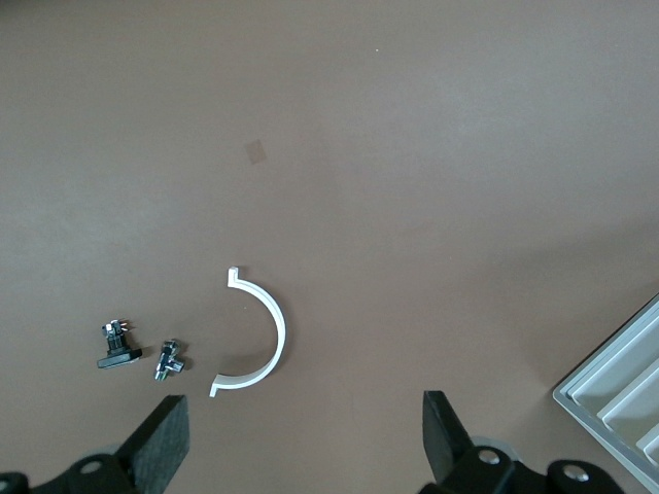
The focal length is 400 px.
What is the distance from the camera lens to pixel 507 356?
0.581m

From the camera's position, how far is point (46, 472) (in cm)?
60.2

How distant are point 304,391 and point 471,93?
481 mm

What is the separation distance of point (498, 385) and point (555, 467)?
0.543 m

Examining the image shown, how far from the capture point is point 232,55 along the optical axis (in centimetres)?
52.9

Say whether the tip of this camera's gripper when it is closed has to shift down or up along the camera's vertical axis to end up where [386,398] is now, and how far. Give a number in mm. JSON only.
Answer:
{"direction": "down", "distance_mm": 156}

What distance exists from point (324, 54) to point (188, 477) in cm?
64.8

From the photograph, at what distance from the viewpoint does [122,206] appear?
1.817 ft

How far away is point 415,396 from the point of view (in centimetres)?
58.9

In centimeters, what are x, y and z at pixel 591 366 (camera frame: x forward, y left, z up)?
(57.1, -37.4, -16.7)

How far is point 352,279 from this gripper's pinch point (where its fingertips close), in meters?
0.405

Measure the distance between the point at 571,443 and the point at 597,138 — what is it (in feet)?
1.469

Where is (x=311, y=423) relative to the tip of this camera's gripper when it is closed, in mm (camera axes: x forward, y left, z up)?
(430, 21, -195)

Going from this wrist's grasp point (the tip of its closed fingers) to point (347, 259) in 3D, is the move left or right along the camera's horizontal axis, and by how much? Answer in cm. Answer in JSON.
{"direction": "right", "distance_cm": 3.1}

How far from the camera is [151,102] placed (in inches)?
21.11

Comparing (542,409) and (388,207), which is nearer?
(388,207)

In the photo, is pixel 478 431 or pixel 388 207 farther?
pixel 478 431

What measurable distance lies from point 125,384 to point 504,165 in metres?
0.629

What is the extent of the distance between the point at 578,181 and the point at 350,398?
1.464 ft

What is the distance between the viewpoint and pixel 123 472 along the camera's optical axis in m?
0.104

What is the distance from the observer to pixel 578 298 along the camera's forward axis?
570mm

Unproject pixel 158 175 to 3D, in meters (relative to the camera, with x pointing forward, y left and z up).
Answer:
(0.548, 0.241, 0.105)

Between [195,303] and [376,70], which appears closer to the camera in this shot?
[376,70]

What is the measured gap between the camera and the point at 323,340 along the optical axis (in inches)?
22.76

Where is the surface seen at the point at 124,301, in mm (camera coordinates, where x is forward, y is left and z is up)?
(570, 300, -71)
